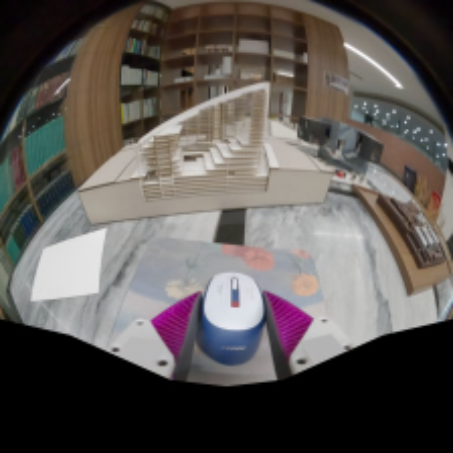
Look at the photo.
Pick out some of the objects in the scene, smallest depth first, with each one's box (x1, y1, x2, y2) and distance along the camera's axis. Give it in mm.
- floral mat: [109, 239, 324, 384]; 233 mm
- architectural model: [138, 83, 271, 202]; 323 mm
- computer monitor: [297, 117, 332, 146]; 524 mm

